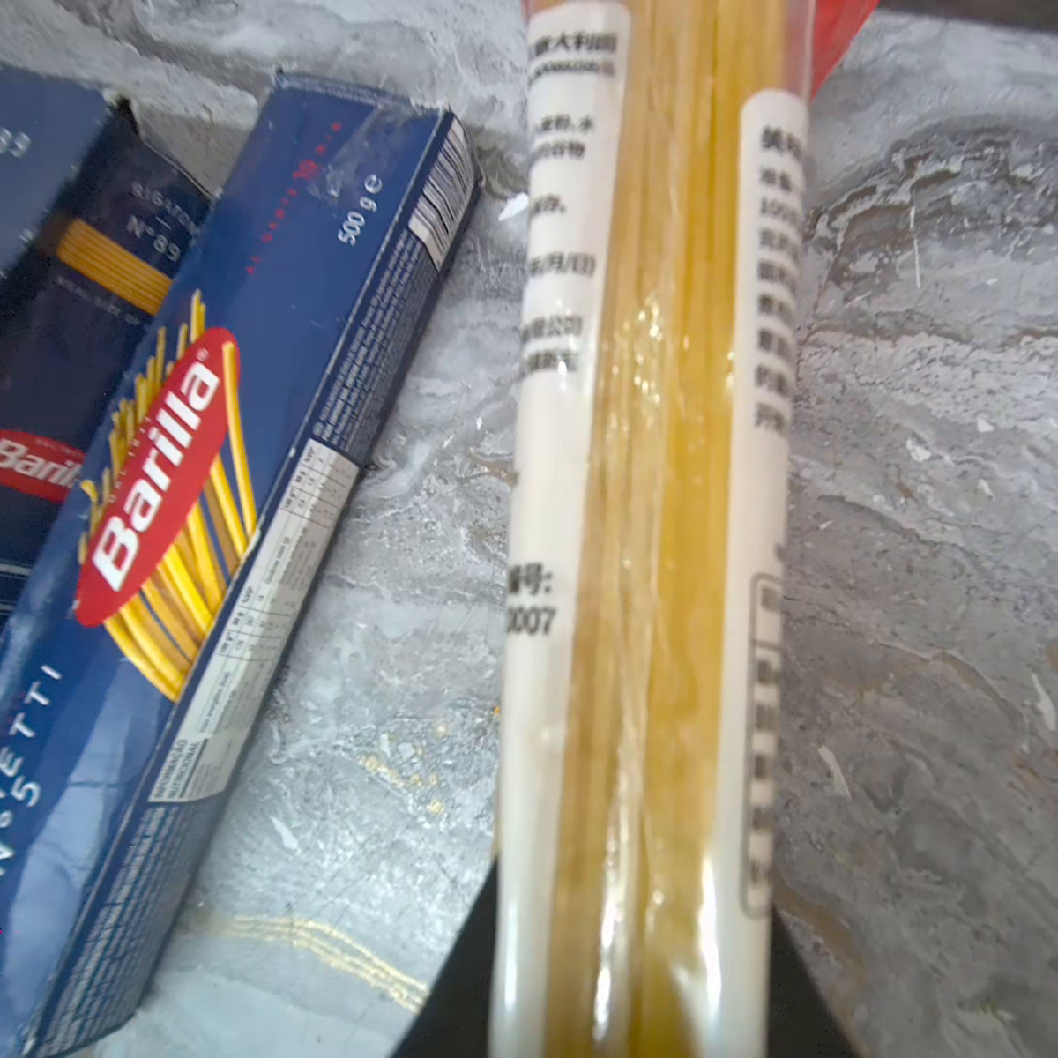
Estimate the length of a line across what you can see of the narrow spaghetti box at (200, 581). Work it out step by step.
Real span: about 7.1 cm
Endpoints: (62, 515), (293, 626)
Span in the image = sqrt((293 - 62)^2 + (626 - 515)^2) = 256 px
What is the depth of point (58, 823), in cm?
14.5
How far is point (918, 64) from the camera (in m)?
0.200
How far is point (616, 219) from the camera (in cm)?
7.3
